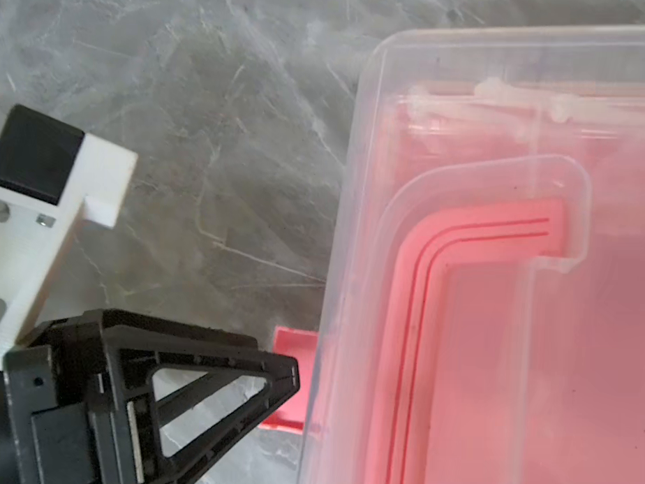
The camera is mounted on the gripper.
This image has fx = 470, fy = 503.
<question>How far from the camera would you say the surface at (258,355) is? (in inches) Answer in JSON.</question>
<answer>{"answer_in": 8}</answer>
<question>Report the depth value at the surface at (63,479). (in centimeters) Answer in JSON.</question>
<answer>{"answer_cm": 16}</answer>
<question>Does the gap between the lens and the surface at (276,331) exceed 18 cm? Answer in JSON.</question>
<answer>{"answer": true}</answer>
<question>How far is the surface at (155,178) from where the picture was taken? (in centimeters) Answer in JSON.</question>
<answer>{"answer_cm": 36}</answer>
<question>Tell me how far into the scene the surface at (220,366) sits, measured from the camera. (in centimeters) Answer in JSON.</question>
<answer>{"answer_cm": 19}</answer>
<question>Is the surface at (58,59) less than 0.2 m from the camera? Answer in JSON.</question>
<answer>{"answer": false}</answer>
